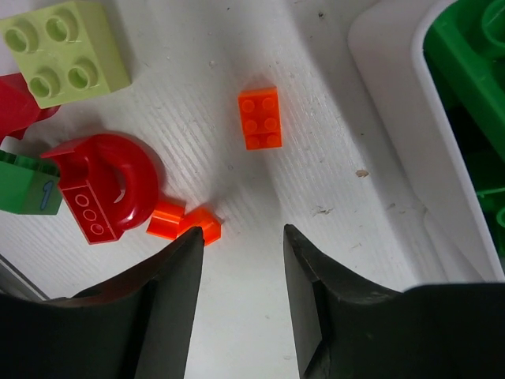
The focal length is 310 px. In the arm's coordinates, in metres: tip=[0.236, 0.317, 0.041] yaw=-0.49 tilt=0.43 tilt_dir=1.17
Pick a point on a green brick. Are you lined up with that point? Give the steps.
Green brick: pixel (61, 43)
Where the gripper would land: (245, 216)
Gap right in the image ≈ -0.060 m
Gap up in the image ≈ 0.083 m
Image right, in the arm's axes = (cos(yaw), sin(yaw)) = (cos(-0.49), sin(-0.49)) = (0.882, -0.471)
Image up, in the arm's axes = (-sin(yaw), cos(yaw)) = (0.471, 0.882)
Move = gap right * image right + gap up * image up = -0.060 * (0.882, -0.471) + 0.083 * (0.471, 0.882) = (-0.014, 0.101) m
New position = tip + move = (0.236, 0.317) + (-0.014, 0.101) = (0.222, 0.418) m
Distance to move = sqrt((-0.014)^2 + 0.101^2) = 0.102 m
Lined up (within 0.02 m)? 0.102 >= 0.02, so no
